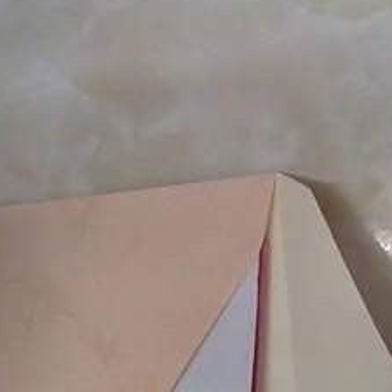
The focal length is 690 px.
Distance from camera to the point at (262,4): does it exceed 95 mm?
yes

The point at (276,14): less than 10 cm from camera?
no

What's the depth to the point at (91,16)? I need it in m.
The distance between the lens and the point at (91,16) is 0.217 m.

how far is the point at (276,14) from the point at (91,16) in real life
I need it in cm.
The vector from the point at (91,16) to the point at (276,14) has a length of 6.1 cm.

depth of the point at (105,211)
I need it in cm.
The point at (105,211) lies at roughly 21.4 cm from the camera.

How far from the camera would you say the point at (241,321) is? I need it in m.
From the viewpoint of this photo, the point at (241,321) is 0.192 m away.

